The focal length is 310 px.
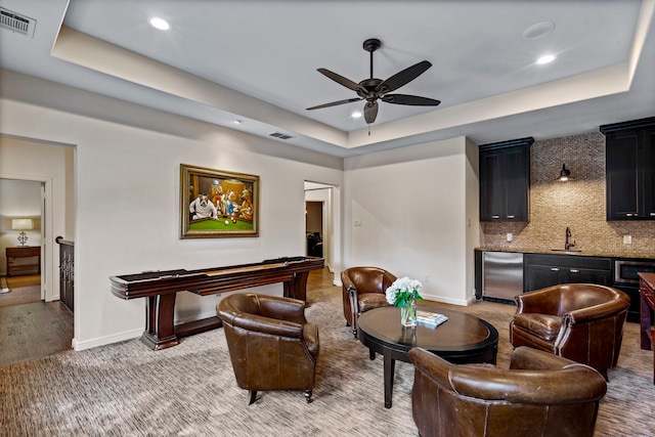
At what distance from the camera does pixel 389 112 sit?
5.00m

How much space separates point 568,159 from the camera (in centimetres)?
530

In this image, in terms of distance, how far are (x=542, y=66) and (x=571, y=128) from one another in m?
1.96

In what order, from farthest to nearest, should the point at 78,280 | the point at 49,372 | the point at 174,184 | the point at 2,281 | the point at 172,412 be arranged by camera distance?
the point at 2,281, the point at 174,184, the point at 78,280, the point at 49,372, the point at 172,412

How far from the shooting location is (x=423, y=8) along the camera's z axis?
2594 millimetres

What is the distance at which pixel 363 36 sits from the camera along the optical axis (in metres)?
2.99

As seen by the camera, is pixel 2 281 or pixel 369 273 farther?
pixel 2 281

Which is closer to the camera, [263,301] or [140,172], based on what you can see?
[263,301]

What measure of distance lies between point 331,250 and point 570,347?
7046 mm

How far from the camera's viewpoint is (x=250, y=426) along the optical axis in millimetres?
2182

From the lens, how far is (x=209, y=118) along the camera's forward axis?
14.4 ft

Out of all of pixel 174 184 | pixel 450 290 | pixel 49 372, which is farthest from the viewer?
pixel 450 290

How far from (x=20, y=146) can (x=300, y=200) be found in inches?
183

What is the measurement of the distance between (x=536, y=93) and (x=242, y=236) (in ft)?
15.1

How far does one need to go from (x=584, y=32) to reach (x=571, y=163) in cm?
306

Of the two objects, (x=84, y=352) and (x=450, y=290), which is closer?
(x=84, y=352)

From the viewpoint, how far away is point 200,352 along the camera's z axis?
3420 mm

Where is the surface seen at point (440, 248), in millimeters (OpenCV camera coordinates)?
(2040, 535, 5605)

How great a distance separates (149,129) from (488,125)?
478cm

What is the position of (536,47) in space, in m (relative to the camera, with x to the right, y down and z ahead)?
(2.11, -1.73, 3.14)

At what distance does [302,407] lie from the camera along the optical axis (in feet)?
7.83

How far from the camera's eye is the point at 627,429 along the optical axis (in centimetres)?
212

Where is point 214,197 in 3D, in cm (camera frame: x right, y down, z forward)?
(-168, -32, 462)
